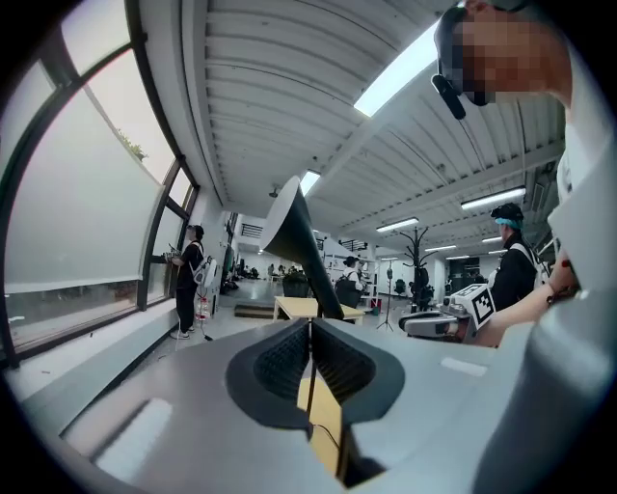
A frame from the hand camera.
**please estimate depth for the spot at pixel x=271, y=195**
Looks like 2.51 m.

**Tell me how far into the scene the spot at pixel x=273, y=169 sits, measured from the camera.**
The spot at pixel x=273, y=169 sits about 2.35 m away.

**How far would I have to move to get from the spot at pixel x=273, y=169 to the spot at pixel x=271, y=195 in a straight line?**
That's roughly 0.46 m.

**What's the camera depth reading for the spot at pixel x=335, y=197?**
Approximately 3.09 m.

